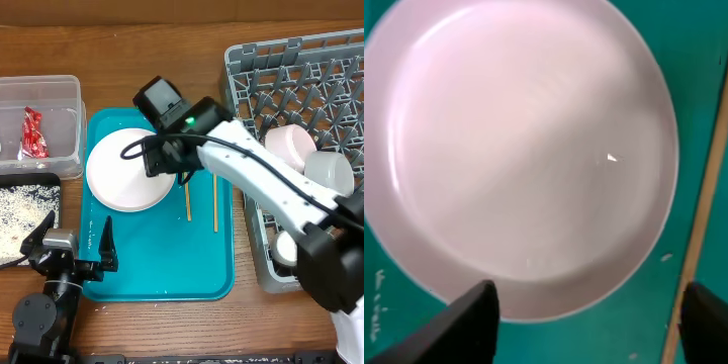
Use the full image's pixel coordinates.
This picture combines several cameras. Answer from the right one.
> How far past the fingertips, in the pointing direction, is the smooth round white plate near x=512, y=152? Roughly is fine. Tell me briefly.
11cm.
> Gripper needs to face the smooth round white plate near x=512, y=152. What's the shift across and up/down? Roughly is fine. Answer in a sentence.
The offset is 4cm left and 1cm up.
